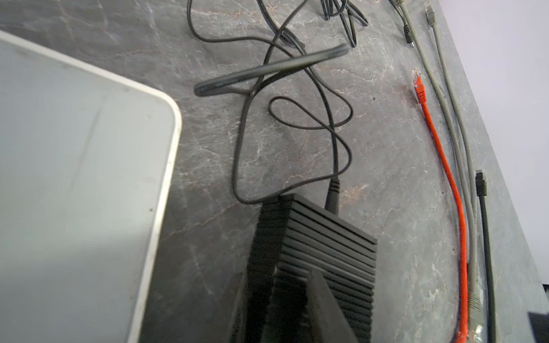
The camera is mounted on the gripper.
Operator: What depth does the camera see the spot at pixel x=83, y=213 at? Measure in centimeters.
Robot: 6.6 centimeters.
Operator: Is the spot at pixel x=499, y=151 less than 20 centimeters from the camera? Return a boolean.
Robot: False
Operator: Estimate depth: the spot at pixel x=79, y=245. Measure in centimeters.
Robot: 6.4 centimeters.
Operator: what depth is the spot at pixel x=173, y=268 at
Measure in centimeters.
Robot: 9.6 centimeters.
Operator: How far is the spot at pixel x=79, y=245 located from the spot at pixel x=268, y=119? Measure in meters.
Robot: 0.107 meters.
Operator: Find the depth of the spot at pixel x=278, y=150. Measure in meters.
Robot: 0.142 meters.
